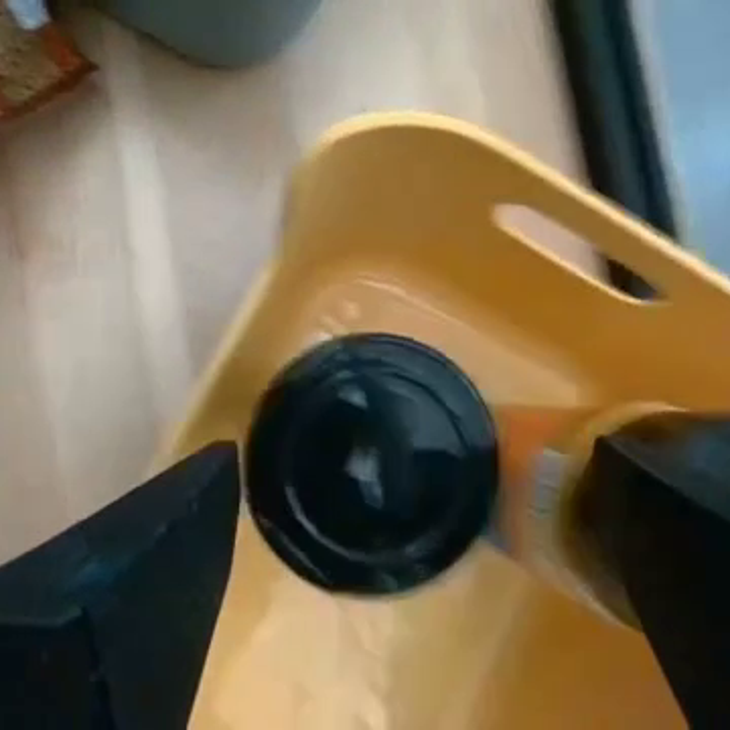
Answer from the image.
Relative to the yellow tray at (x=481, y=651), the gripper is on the left.
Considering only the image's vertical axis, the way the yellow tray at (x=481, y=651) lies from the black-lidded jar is down.
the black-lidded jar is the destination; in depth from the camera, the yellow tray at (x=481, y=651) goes closer
